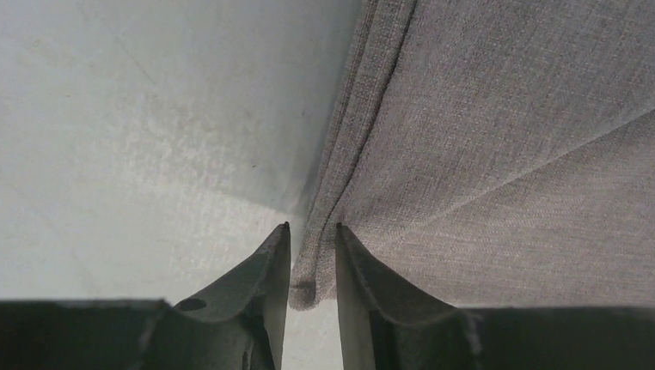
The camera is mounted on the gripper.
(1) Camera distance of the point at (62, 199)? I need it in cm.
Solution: 15.0
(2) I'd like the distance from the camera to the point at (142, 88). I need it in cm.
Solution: 13.3
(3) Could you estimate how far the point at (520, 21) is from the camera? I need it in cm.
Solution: 12.8
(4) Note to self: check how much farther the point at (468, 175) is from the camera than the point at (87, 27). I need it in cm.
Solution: 2.7
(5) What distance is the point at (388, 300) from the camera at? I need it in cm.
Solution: 7.7
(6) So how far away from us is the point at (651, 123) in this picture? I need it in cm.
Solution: 15.2
